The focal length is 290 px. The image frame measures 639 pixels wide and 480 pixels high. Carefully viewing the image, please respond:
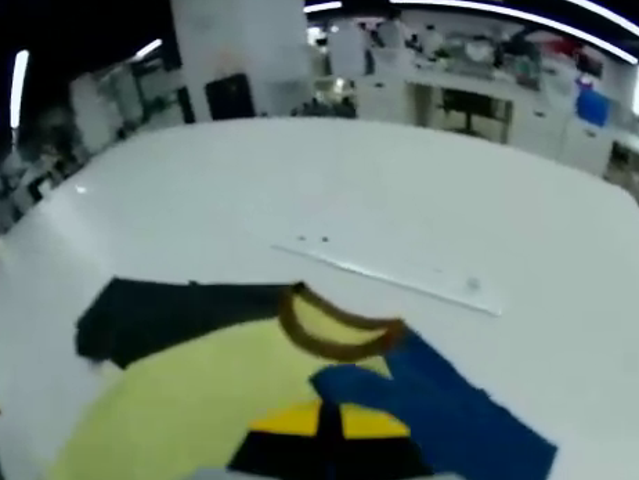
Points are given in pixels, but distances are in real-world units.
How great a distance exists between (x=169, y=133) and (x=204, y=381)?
4.453 feet

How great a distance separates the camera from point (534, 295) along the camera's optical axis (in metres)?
0.279

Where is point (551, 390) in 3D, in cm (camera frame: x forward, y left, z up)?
(18.4, -22.6, -13.9)

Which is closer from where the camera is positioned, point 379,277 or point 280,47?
point 379,277

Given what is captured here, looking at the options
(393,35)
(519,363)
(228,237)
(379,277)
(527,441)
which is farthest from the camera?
(393,35)

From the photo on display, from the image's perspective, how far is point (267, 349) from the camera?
0.875 feet

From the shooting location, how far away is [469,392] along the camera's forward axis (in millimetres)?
205

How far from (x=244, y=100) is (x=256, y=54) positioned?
45.8 cm

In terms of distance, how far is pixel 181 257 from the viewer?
409 mm

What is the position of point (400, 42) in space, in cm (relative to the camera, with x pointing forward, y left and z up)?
(326.1, -110.4, 280.1)

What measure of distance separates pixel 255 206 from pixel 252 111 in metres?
2.298

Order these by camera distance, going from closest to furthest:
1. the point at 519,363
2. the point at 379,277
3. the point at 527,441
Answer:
1. the point at 527,441
2. the point at 519,363
3. the point at 379,277

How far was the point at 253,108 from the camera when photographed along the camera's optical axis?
2433 mm

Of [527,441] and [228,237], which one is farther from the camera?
[228,237]

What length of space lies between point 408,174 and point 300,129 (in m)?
0.452

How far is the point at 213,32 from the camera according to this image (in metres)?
2.090

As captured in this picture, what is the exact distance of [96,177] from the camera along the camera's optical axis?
93.7cm

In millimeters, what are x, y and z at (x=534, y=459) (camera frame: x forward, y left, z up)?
(137, -182, -178)

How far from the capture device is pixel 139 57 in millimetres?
4296

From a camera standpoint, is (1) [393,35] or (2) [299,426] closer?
(2) [299,426]

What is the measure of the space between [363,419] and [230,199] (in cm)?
50.5

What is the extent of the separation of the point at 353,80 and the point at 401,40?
2127 millimetres

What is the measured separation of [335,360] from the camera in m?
0.249
